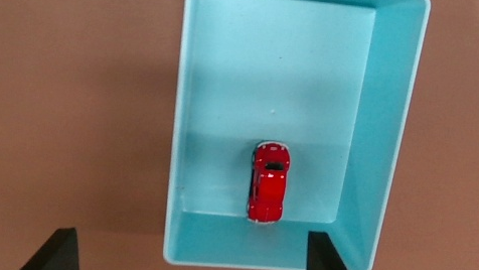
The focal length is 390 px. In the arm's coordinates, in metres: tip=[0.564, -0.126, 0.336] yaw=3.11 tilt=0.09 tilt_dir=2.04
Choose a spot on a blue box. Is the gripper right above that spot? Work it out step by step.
Blue box: pixel (303, 62)
Spot straight below the gripper: (199, 96)
Offset right in the picture ~ 0.131 m
Offset up in the picture ~ 0.040 m
Picture right, in the arm's axes = (cos(yaw), sin(yaw)) = (cos(3.11), sin(3.11)) = (-1.000, 0.032)
Picture up, in the arm's axes = (-sin(yaw), cos(yaw)) = (-0.032, -1.000)
Move = offset right * picture right + offset up * picture up = 0.131 * (-1.000, 0.032) + 0.040 * (-0.032, -1.000) = (-0.132, -0.036) m
Target = tip + move = (0.564, -0.126) + (-0.132, -0.036) = (0.432, -0.162) m
Length of the move = sqrt((-0.132)**2 + (-0.036)**2) = 0.137 m
Lined up (within 0.02 m)? 0.137 >= 0.02, so no
